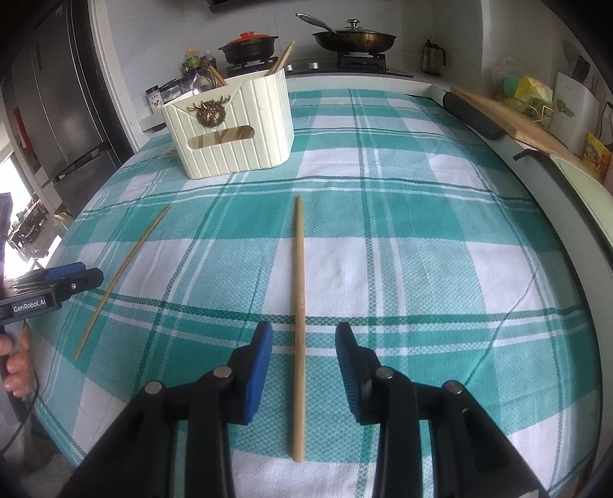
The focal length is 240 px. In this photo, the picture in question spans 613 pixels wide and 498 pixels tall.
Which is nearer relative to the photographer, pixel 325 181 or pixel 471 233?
pixel 471 233

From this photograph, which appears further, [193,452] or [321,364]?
[321,364]

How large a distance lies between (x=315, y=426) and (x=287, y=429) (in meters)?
0.017

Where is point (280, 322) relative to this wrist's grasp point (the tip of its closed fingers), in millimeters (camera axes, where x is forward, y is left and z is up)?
(35, 17, -4)

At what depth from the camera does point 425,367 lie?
0.426 ft

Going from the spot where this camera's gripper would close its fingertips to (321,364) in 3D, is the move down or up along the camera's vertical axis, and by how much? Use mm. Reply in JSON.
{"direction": "down", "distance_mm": 28}

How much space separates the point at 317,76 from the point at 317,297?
676 mm

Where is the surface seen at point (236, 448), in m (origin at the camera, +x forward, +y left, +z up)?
(0.111, 0.042, -0.116)

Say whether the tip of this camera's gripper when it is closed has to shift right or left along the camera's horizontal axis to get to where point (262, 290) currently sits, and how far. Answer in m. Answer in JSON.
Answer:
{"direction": "left", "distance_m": 0.033}

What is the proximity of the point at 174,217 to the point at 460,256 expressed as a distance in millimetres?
317

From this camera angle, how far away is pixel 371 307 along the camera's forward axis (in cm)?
16.4

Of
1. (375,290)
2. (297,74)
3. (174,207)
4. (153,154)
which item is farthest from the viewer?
(297,74)

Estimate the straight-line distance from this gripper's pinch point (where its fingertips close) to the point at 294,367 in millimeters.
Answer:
34

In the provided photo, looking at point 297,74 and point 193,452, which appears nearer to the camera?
point 193,452

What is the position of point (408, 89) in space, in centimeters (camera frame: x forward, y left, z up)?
(49.8, -31.5, 52.0)

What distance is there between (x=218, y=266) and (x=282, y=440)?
0.152 metres

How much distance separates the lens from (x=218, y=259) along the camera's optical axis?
0.686 feet

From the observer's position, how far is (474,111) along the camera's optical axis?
0.303 metres

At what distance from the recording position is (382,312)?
0.526ft

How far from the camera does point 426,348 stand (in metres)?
0.138

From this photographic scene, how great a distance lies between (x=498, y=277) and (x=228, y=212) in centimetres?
28.1

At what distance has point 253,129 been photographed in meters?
0.248

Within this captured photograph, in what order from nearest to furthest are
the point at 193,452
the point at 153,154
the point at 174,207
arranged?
the point at 193,452, the point at 174,207, the point at 153,154

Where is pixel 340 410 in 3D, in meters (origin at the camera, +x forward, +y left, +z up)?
(0.123, -0.023, -0.089)

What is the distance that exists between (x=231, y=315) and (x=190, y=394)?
0.110 metres

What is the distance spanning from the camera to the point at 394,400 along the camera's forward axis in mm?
61

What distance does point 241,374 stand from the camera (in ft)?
0.247
